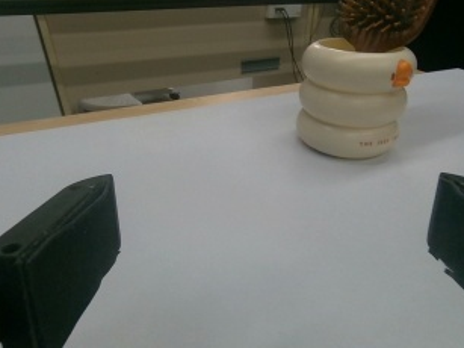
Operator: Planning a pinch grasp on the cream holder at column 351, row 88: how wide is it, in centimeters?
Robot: 9.6 centimeters
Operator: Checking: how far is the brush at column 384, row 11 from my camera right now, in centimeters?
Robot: 28.1 centimeters
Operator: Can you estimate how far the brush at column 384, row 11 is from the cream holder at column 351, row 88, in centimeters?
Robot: 7.4 centimeters
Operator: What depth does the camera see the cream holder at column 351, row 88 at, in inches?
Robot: 10.9 inches
